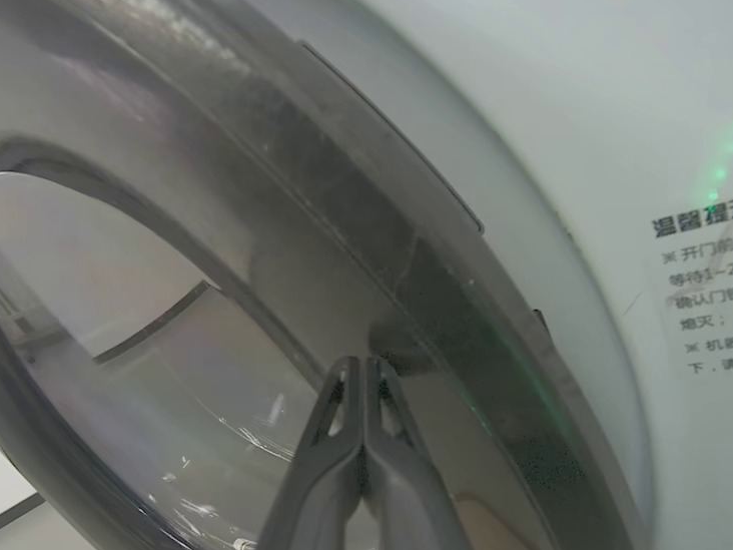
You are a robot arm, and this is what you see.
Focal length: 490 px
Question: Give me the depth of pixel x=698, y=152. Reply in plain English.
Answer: Roughly 8.6 cm from the viewpoint.

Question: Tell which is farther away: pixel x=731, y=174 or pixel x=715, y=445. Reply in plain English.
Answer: Pixel x=715, y=445 is farther.

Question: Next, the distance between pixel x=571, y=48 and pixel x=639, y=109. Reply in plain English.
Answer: That's roughly 1.6 cm.

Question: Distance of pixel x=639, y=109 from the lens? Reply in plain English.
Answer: It's about 8.7 cm away.

